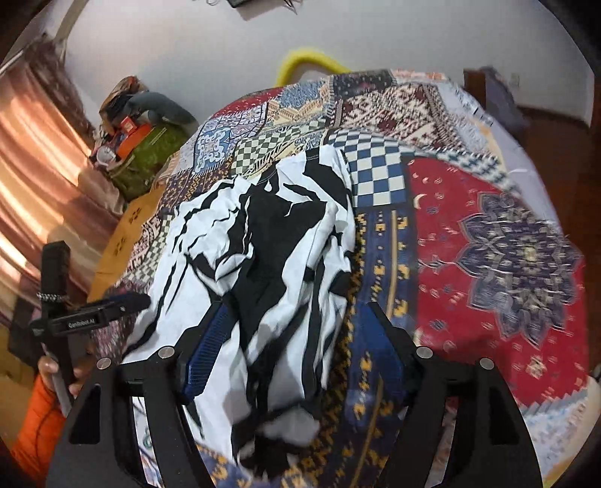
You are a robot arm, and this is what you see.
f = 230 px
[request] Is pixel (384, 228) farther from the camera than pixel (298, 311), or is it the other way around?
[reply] Pixel (384, 228).
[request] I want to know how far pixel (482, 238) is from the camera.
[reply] 4.7 inches.
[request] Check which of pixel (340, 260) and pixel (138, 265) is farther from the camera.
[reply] Pixel (138, 265).
